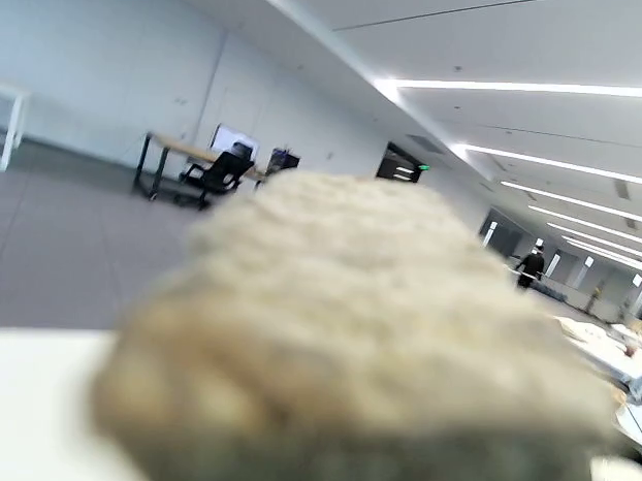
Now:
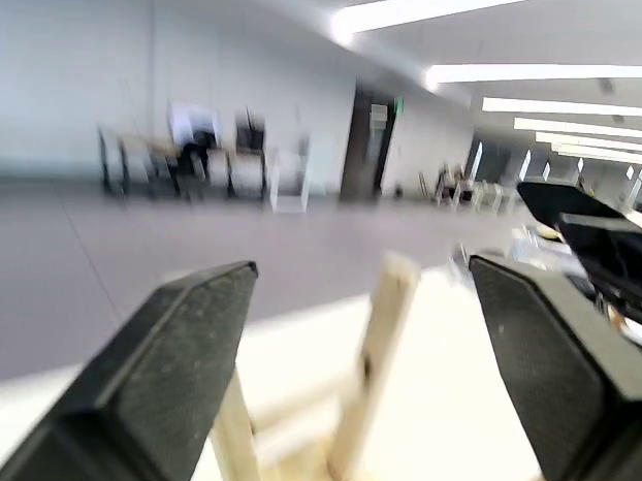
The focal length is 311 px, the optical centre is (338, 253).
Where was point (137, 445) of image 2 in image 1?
on the gripper
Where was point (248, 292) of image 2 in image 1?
moved
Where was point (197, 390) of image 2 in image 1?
on the gripper
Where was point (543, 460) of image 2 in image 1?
on the gripper
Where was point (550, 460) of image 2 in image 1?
on the gripper
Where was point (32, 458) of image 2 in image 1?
on the gripper
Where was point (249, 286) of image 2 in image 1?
moved
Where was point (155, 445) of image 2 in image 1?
on the gripper
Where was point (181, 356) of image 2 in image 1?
on the gripper
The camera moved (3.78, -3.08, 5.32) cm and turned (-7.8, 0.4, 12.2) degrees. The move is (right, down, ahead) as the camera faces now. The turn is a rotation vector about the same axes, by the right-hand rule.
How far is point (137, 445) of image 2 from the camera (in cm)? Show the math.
In image 1: it moves with the camera, so can't triangulate
Depth ~ 4.8 cm
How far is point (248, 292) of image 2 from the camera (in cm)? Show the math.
In image 1: it moved, so can't triangulate
Depth ~ 9.5 cm
